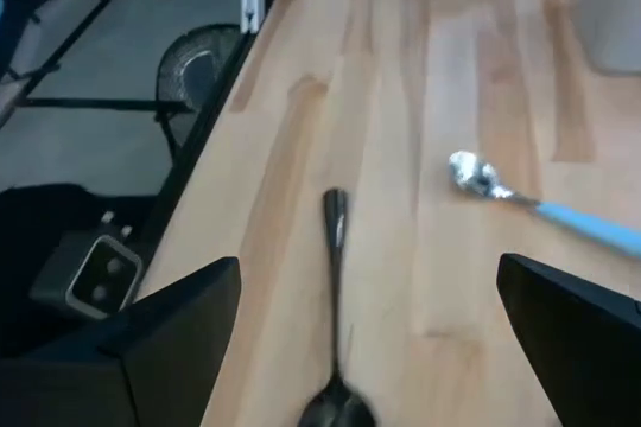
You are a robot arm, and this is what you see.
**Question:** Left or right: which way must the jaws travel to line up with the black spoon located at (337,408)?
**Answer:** Left, I think.

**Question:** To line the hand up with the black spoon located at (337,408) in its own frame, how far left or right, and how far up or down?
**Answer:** You'd move 13 millimetres to the left and 112 millimetres down.

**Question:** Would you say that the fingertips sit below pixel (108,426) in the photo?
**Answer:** No.

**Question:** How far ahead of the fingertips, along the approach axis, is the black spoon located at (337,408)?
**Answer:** Around 56 millimetres to go.

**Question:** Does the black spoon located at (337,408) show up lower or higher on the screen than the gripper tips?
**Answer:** In the 2D image, the black spoon located at (337,408) appears lower than the gripper tips.

